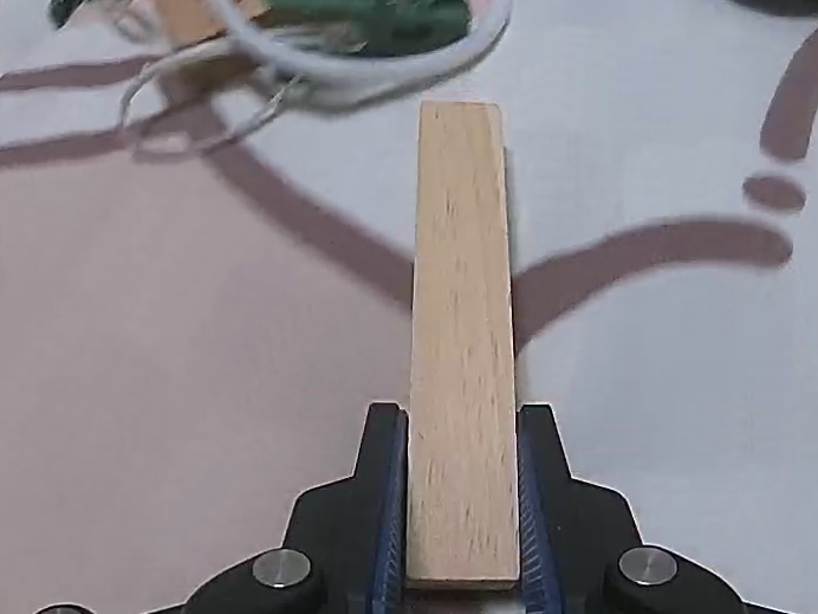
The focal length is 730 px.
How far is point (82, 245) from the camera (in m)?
0.153
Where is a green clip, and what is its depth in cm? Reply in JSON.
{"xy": [390, 19], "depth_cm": 17.4}
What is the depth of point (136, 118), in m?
0.180
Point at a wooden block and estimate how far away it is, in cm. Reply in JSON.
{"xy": [462, 404], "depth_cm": 11.2}
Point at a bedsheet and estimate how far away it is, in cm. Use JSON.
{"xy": [817, 265], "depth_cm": 13.1}
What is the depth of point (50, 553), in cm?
10.8
